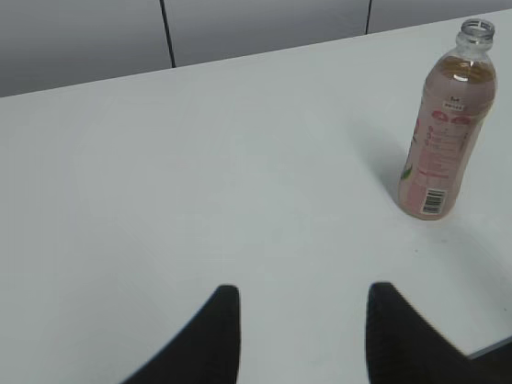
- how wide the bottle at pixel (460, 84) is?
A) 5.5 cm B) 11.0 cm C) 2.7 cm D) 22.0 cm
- A)
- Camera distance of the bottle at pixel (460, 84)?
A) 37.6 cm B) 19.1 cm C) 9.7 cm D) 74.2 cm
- A)
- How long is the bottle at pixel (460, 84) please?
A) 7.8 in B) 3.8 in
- A)
